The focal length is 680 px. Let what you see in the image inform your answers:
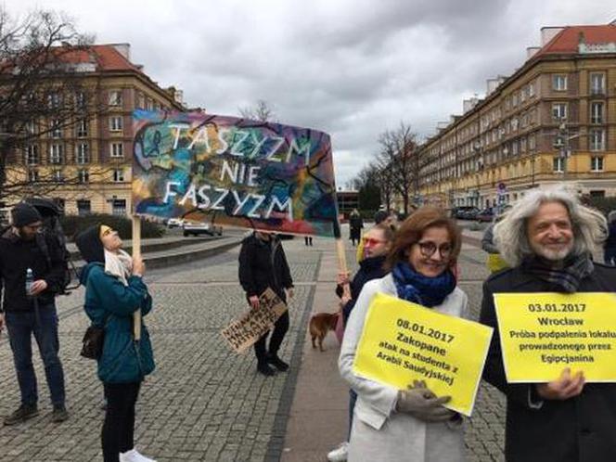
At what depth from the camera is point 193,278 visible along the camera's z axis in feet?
62.1

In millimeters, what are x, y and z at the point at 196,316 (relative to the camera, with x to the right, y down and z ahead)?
(-1956, 1501, 11914)

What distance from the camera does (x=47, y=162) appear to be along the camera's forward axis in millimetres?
42344

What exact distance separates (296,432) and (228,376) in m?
2.10

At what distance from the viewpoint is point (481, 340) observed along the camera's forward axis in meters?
2.63

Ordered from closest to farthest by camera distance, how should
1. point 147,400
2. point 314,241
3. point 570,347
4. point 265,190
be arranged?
point 570,347
point 265,190
point 147,400
point 314,241

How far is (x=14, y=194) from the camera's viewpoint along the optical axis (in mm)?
36062

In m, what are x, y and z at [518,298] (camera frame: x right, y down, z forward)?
(0.81, 0.26, 2.64)

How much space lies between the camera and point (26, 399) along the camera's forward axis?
6.04m

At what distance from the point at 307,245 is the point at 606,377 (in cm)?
3374

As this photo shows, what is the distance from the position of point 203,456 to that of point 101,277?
1681mm

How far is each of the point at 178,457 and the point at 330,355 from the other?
3656 millimetres

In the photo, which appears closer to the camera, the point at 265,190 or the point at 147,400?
the point at 265,190

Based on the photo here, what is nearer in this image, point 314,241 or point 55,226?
point 55,226

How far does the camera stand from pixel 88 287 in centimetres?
442

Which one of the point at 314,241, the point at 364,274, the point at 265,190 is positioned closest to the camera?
the point at 364,274

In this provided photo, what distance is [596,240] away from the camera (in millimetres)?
2750

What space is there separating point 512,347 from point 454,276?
393mm

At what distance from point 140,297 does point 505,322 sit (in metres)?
2.56

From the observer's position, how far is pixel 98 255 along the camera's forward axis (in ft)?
14.9

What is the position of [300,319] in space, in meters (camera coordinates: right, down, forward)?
(-0.13, 1.49, 11.45)

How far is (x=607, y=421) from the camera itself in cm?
252
